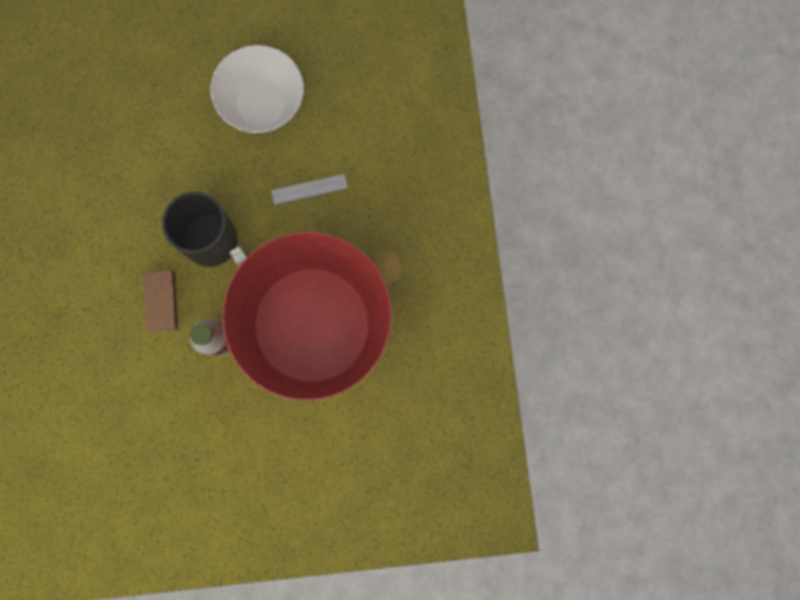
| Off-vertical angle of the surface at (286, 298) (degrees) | 90 |
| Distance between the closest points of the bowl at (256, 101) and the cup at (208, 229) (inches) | 5 |
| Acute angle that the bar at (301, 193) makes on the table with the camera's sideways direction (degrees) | 14 |
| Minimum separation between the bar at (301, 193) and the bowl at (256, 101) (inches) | 4 |
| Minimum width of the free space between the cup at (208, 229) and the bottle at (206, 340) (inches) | 4 |
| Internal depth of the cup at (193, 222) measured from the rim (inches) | 5 |
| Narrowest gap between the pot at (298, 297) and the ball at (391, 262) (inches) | 1 |
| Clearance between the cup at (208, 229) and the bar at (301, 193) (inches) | 3 |
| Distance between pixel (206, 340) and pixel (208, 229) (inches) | 10 |
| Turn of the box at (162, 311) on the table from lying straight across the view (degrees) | 84 |
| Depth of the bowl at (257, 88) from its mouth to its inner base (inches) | 2 |
